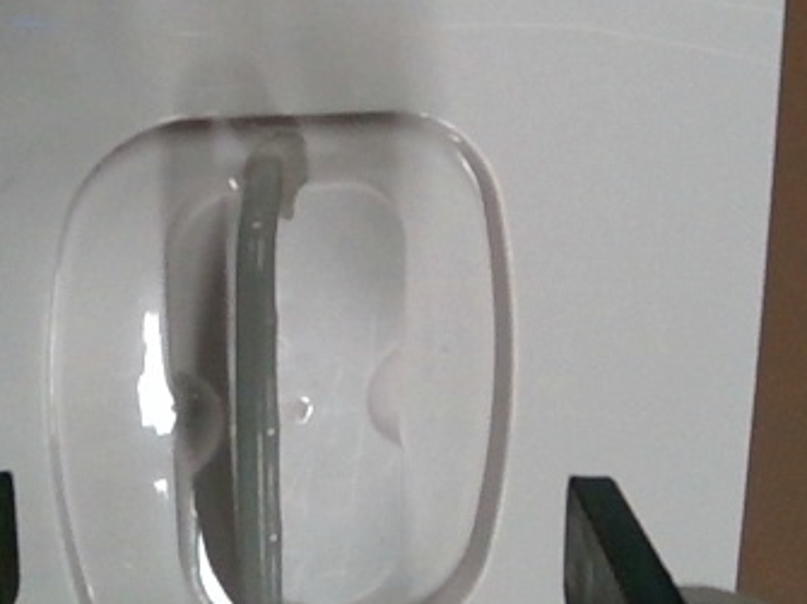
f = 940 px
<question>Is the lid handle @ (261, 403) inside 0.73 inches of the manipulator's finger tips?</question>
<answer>no</answer>
